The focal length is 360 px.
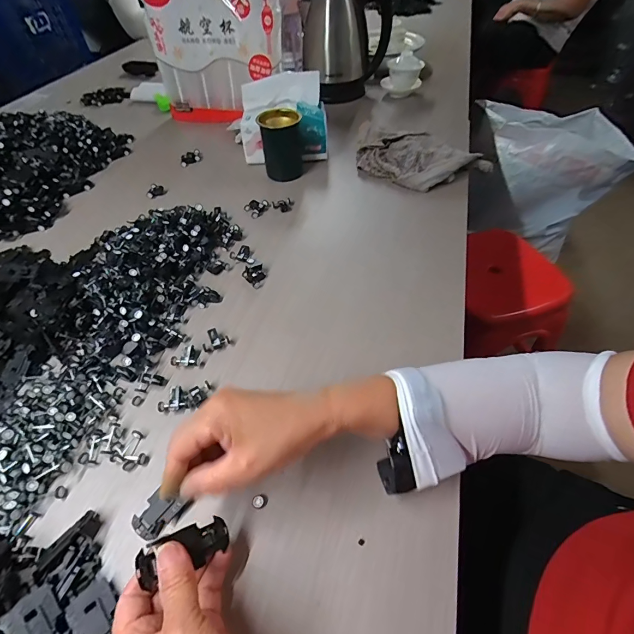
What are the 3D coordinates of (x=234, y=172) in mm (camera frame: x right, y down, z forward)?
(-158, -278, 696)

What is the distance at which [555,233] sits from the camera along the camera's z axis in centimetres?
106.8

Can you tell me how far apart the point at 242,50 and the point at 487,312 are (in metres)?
0.75

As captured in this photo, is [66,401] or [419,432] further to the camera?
[66,401]

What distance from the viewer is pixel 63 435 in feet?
1.16

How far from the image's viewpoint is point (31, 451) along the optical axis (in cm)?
34.0

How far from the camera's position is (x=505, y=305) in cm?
79.6

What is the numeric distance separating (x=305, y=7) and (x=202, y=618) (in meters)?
1.05

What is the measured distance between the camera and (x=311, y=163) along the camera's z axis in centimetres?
69.3

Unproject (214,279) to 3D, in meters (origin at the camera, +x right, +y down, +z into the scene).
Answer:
(-0.144, -0.053, 0.507)

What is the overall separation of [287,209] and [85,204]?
1.208 feet

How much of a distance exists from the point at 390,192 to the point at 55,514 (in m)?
0.62

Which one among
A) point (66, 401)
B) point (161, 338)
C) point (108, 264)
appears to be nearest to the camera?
point (66, 401)

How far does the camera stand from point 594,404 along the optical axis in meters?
0.28

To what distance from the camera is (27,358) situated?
1.376 feet

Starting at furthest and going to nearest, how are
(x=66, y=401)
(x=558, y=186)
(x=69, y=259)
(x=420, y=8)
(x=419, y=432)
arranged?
1. (x=420, y=8)
2. (x=558, y=186)
3. (x=69, y=259)
4. (x=66, y=401)
5. (x=419, y=432)

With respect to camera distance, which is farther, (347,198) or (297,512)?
(347,198)

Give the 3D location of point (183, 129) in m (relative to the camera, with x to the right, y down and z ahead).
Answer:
(-0.308, -0.431, 0.830)

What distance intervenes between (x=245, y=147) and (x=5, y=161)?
16.45 inches

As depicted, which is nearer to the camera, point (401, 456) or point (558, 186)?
point (401, 456)

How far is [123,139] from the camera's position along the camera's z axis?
0.79 m

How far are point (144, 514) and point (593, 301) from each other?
154.1 cm

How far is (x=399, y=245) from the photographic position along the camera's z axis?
659 millimetres
